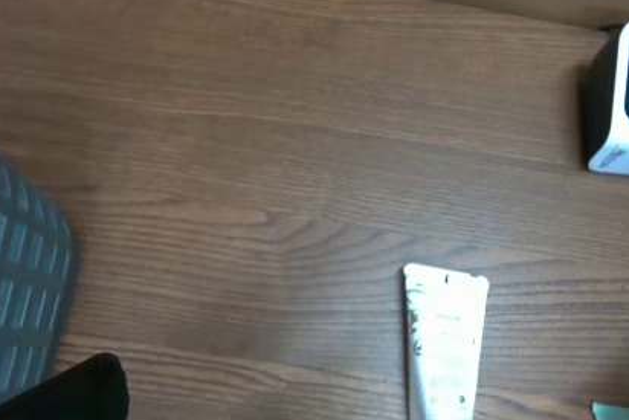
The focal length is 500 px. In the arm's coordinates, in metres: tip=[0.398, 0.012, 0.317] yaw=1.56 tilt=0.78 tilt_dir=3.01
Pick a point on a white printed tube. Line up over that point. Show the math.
White printed tube: pixel (446, 292)
Going straight down, the gripper lands at: (327, 371)
Gap right in the picture: about 0.096 m
Gap up in the picture: about 0.064 m
Picture right, in the arm's axes = (cos(yaw), sin(yaw)) = (cos(1.56), sin(1.56)) = (0.011, 1.000)
Picture up, in the arm's axes = (-sin(yaw), cos(yaw)) = (-1.000, 0.011)
Move = gap right * picture right + gap up * picture up = 0.096 * (0.011, 1.000) + 0.064 * (-1.000, 0.011) = (-0.063, 0.097) m
Goal = tip + move = (0.398, 0.012) + (-0.063, 0.097) = (0.335, 0.109) m
Length of the move = sqrt((-0.063)^2 + 0.097^2) = 0.116 m
Lined up before moving (within 0.02 m)? 0.116 >= 0.02, so no
